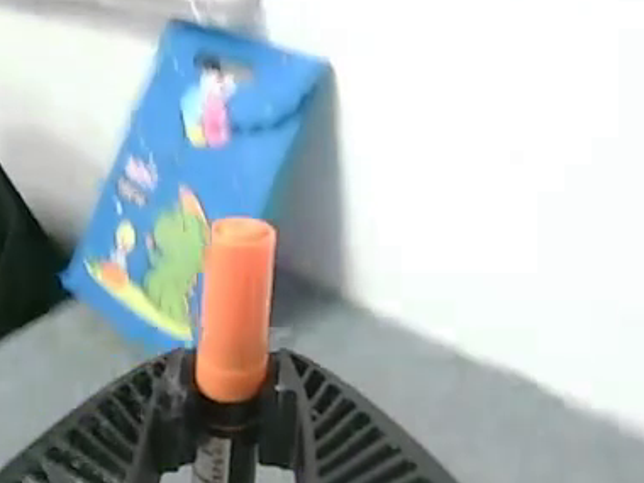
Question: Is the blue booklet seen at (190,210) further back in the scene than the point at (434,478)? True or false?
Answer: True

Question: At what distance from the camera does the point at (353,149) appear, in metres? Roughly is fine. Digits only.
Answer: 0.61

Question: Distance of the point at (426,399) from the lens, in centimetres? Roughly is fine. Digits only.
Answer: 57

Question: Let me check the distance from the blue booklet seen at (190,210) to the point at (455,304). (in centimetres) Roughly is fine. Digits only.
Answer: 23

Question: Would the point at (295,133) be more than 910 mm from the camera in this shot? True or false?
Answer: False

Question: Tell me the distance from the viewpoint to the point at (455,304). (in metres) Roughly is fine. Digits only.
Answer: 0.60

